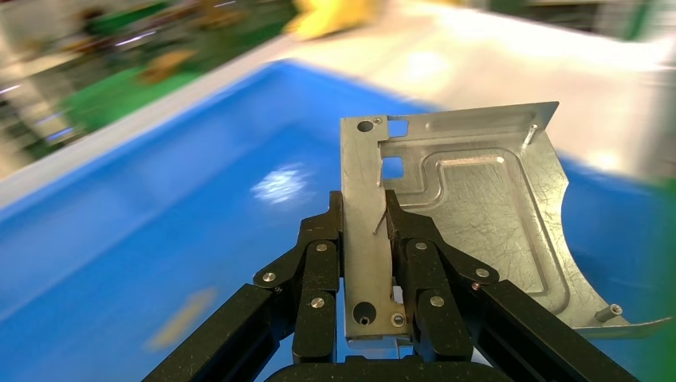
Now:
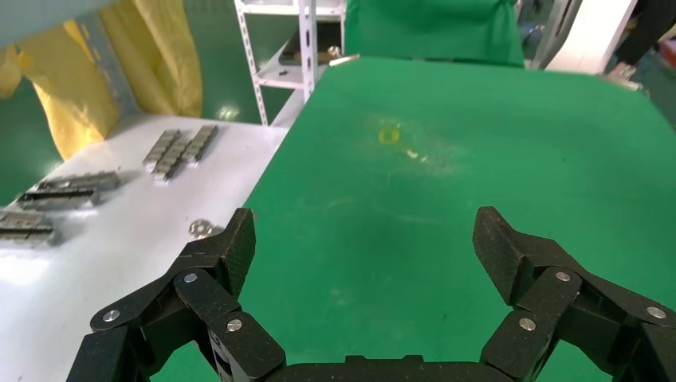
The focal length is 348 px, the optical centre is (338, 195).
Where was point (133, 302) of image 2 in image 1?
on the gripper
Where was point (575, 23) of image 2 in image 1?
out of view
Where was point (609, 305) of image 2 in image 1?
on the gripper
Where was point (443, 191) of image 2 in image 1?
out of view
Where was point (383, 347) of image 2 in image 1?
out of view
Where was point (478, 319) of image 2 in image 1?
out of view
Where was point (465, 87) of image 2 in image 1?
out of view
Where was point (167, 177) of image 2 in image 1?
hidden
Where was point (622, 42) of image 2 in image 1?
out of view
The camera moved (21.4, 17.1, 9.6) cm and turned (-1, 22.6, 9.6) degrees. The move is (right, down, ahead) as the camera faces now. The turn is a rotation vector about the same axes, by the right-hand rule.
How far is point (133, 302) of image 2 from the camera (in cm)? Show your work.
Match in image 1: it moves with the camera, so can't triangulate
Depth ≈ 9.7 cm
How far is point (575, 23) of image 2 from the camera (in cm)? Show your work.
Match in image 1: out of view, so can't triangulate
Depth ≈ 145.6 cm
